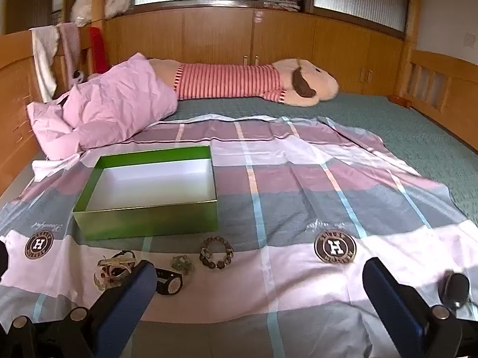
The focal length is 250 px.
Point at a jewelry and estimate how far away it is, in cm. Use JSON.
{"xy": [204, 256], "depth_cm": 39.7}
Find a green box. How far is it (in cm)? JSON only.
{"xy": [153, 192], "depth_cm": 52.5}
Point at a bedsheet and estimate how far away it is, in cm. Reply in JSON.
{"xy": [278, 344], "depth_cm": 28.5}
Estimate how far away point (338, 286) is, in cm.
36.4
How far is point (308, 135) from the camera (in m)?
0.813
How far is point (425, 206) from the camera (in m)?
0.531
